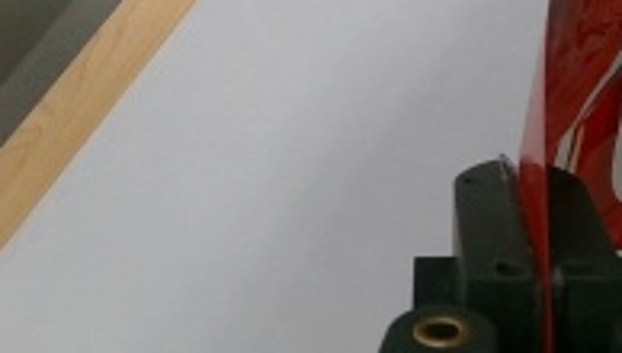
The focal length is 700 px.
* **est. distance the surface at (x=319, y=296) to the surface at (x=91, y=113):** 9 in.
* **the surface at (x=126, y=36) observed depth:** 19 in.
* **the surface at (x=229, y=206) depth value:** 13 in.
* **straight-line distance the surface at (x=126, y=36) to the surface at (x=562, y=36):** 16 in.
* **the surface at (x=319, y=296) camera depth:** 12 in.
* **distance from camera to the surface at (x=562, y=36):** 4 in.
